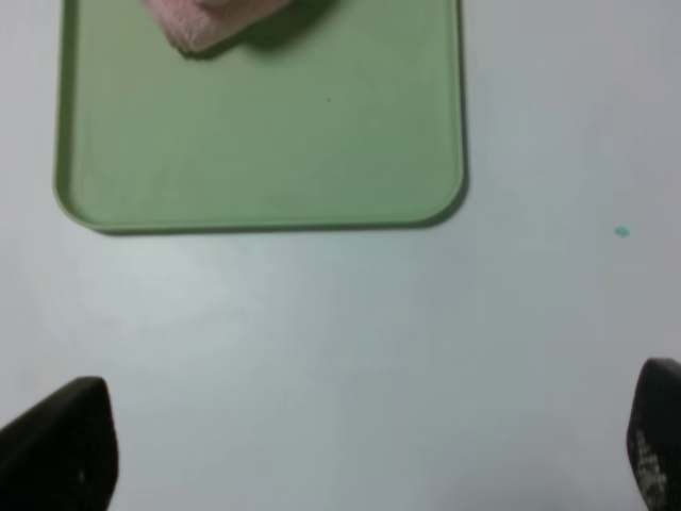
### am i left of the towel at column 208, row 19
no

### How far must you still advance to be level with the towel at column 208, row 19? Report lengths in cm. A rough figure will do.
34

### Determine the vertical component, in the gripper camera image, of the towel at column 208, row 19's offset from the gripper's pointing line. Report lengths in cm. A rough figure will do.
up by 5

